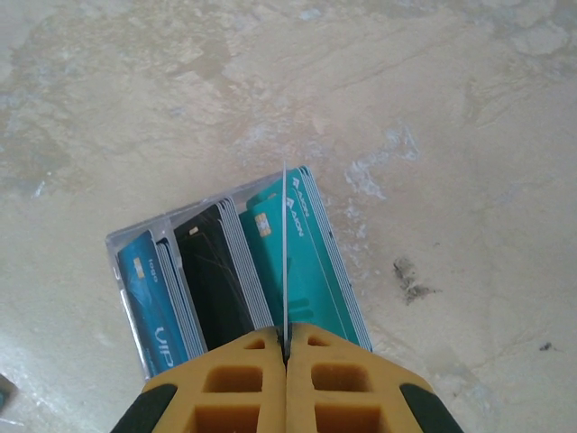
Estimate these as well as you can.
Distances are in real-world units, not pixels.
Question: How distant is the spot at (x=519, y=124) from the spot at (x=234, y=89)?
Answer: 20.4 centimeters

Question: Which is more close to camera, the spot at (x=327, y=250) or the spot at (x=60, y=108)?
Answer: The spot at (x=327, y=250)

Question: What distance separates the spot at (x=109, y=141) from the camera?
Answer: 23.0 centimeters

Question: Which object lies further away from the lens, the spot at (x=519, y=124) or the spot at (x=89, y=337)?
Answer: The spot at (x=519, y=124)

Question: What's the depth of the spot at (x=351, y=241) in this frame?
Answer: 23.2 centimeters

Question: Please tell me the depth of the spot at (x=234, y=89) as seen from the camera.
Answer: 24.1 centimeters

